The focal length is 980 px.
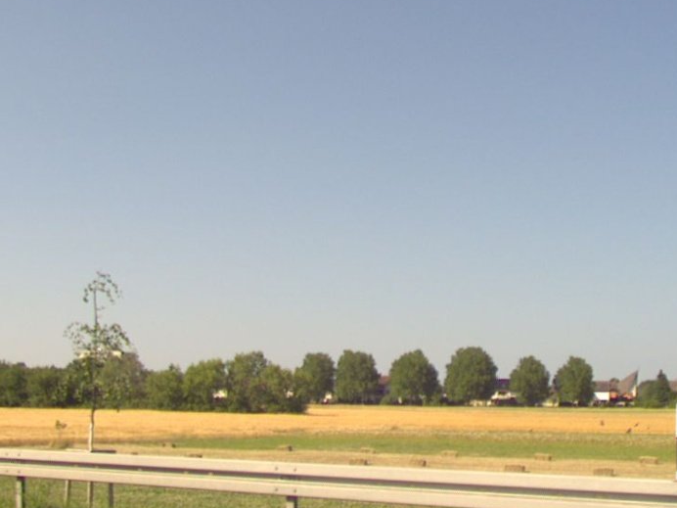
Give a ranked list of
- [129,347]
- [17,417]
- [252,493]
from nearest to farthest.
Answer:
1. [17,417]
2. [252,493]
3. [129,347]

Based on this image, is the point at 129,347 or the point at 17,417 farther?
the point at 129,347

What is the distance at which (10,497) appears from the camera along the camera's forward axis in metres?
6.55

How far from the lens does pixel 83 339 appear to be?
14.3 m

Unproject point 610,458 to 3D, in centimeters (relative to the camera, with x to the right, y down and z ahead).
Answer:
(1785, 1303, 6319)

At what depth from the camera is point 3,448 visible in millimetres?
6547

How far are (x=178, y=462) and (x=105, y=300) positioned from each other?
223 inches

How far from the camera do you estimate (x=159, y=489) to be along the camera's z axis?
9.77 meters

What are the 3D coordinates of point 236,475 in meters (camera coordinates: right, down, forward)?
(-1.00, 2.09, 9.33)

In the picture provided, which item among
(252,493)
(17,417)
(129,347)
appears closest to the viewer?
(17,417)

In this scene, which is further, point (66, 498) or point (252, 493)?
point (252, 493)

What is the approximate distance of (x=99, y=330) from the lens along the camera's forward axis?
559 inches

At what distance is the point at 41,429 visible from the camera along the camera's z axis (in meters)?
6.95

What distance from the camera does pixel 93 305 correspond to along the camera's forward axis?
14937 millimetres

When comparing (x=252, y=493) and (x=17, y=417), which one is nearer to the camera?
(x=17, y=417)

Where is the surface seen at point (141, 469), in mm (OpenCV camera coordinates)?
(-2060, 2172, 9961)

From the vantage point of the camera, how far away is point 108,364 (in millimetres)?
15254

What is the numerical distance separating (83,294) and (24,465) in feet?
28.8

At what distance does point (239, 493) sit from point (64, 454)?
8.49 ft

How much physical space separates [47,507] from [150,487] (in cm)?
316

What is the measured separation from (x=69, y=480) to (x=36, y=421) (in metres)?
0.47

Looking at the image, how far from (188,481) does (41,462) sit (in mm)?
3015

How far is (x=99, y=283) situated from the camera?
15083mm
